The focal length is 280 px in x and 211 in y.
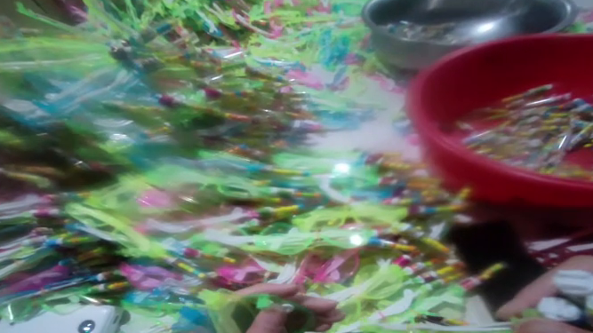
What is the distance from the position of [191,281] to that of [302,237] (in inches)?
5.61

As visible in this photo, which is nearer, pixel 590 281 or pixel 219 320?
pixel 590 281

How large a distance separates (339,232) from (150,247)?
0.681 feet

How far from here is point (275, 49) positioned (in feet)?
2.514

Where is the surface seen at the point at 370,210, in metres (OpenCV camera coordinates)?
(0.084, 0.067, 0.318)

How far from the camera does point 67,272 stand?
0.303 metres

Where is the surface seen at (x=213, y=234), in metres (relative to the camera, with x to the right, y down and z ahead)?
(-0.094, 0.100, 0.300)

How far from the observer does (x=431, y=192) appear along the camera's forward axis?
337 millimetres

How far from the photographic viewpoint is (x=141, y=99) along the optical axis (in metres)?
0.315

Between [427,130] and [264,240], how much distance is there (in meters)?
0.251

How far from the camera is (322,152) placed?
50.7 cm

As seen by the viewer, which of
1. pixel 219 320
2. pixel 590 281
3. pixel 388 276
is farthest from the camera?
pixel 388 276

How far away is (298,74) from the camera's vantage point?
0.697m

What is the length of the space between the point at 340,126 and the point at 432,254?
0.353m

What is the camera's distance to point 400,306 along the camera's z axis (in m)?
0.270

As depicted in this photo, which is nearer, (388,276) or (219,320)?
(219,320)

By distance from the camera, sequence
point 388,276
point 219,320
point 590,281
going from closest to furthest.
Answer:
point 590,281 → point 219,320 → point 388,276

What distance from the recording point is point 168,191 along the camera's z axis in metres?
0.301

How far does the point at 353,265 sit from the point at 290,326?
157 millimetres

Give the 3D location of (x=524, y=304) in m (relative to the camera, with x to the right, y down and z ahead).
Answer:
(0.101, 0.080, 0.110)

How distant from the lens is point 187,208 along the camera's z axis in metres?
0.317

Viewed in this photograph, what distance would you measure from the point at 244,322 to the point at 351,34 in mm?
816

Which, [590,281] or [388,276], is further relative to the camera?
[388,276]
